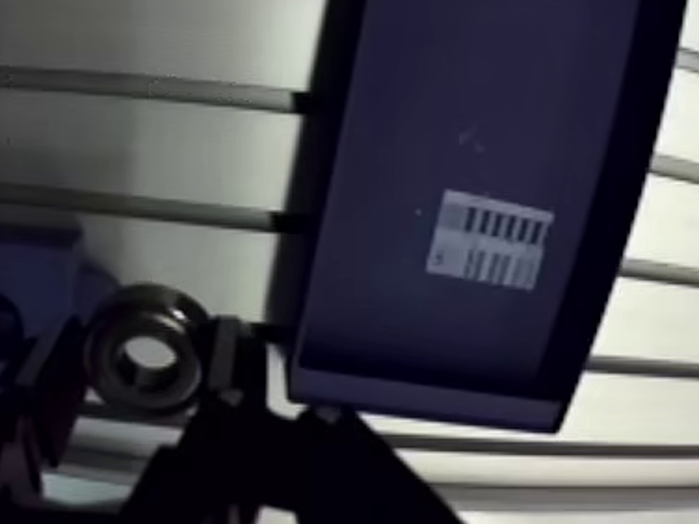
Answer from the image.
(1) The white barcode label: how wide?
Solution: Looks like 3.5 centimetres.
(2) From where this photo was taken, how far away is the white barcode label?
Solution: 29.0 centimetres, roughly.
